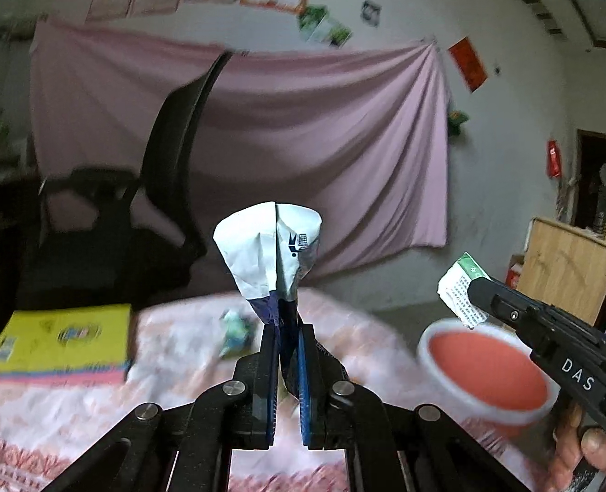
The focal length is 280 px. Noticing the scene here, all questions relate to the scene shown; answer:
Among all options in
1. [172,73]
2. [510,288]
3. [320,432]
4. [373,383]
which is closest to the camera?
[320,432]

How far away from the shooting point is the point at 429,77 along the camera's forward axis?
3.836 feet

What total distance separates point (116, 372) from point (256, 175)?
890 mm

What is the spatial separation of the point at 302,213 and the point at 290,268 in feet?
0.069

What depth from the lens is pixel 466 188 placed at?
1518mm

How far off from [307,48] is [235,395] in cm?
127.3

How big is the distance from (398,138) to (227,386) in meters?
1.321

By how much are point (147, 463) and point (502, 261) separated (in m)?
2.511

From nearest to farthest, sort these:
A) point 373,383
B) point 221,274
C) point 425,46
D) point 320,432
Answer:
point 320,432, point 373,383, point 221,274, point 425,46

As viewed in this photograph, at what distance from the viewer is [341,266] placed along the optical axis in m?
1.263

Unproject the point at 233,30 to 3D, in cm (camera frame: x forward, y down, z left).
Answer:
(85.8, -86.8, 25.7)

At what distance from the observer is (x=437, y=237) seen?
1.367 m

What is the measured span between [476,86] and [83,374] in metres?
2.135

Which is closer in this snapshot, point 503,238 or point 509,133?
point 509,133

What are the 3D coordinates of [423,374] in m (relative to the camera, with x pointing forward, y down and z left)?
(0.277, 0.144, -0.140)

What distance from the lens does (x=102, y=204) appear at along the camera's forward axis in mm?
370

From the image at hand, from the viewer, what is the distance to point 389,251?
4.421 ft

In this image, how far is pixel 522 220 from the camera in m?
1.908

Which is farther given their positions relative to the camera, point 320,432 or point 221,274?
point 221,274

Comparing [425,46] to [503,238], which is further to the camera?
[503,238]

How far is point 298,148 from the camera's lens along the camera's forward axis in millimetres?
1050

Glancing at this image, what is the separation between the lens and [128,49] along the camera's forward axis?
0.677 meters

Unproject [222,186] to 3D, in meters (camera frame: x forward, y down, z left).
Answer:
(0.971, -0.215, 0.288)
